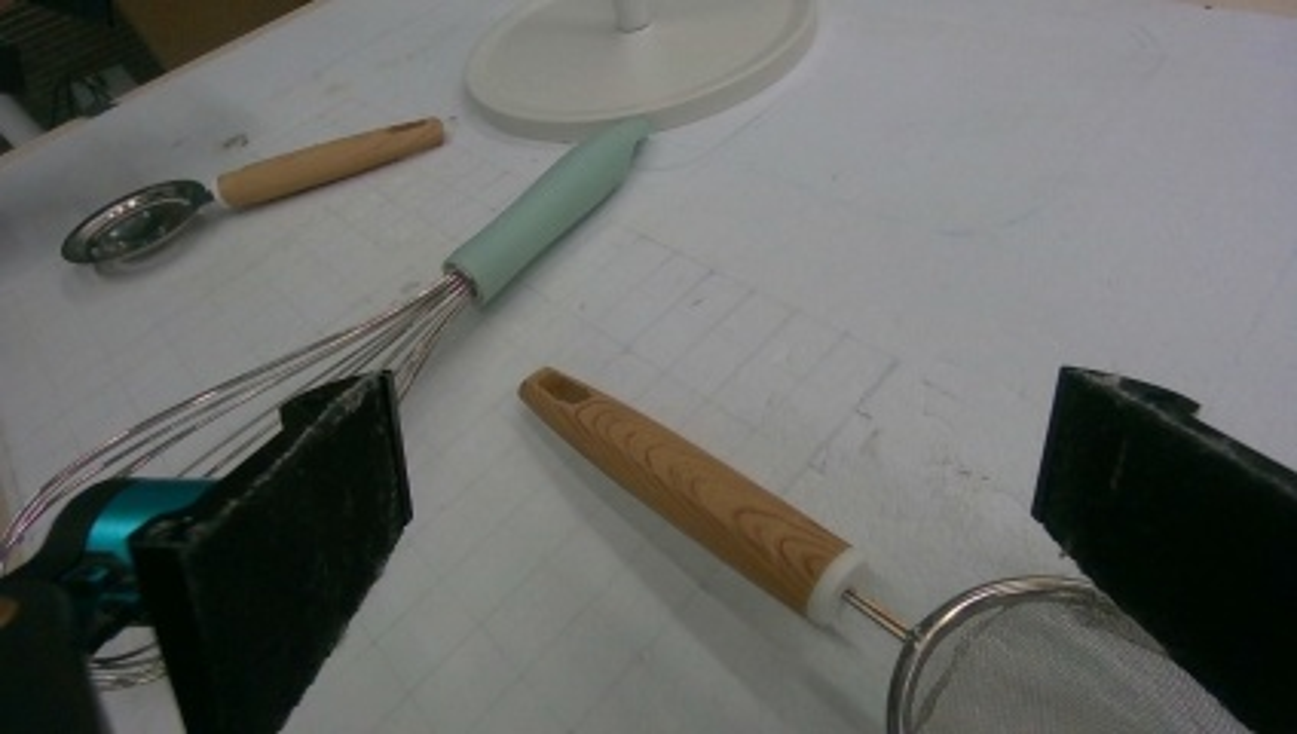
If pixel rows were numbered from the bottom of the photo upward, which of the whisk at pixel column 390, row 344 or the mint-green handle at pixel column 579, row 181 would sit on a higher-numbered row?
the mint-green handle
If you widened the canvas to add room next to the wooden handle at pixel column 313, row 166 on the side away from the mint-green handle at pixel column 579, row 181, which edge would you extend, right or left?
left
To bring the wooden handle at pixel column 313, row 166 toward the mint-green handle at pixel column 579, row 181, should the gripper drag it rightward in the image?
yes
